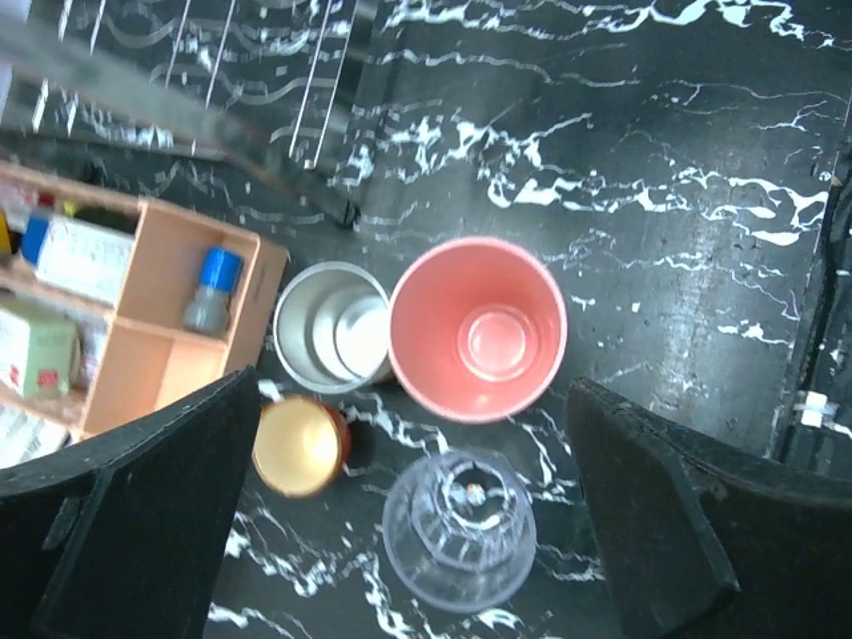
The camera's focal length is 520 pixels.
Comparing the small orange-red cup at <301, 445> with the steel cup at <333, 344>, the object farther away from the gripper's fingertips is the steel cup.
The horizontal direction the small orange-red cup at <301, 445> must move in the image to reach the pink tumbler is right.
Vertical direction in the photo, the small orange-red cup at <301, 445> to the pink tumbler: up.
